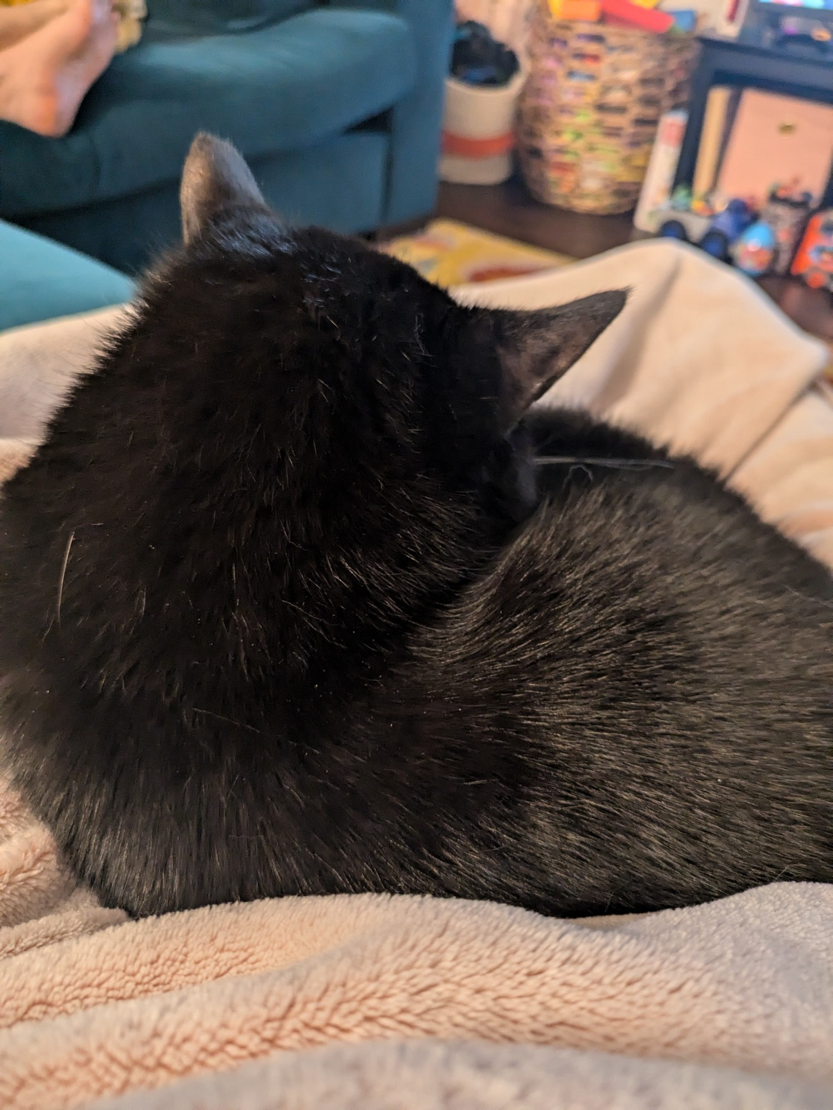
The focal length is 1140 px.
The estimated width of the white cylindrical container at (479, 131) is 0.8 feet.
In this image, the depth of the white cylindrical container at (479, 131) is roughly 8.8 feet.
